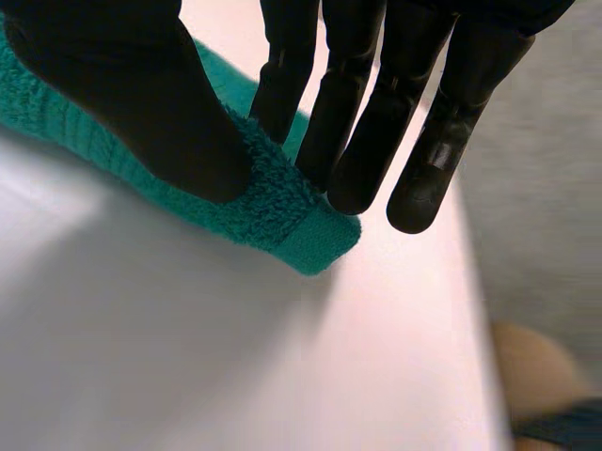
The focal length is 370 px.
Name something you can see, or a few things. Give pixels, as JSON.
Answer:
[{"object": "towel", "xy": [277, 211]}]

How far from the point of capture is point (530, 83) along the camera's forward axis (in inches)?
21.45

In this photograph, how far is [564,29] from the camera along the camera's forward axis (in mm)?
498
